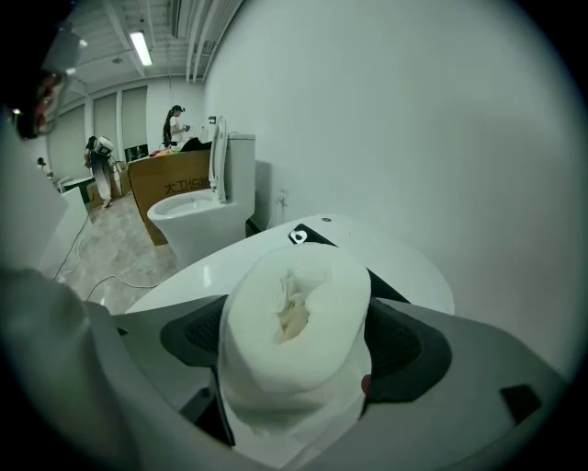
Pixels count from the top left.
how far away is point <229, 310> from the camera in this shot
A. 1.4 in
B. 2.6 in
B.
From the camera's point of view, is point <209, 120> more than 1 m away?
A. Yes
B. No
A.
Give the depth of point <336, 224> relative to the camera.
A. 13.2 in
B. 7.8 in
A.
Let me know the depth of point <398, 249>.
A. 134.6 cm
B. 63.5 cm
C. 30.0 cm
C.
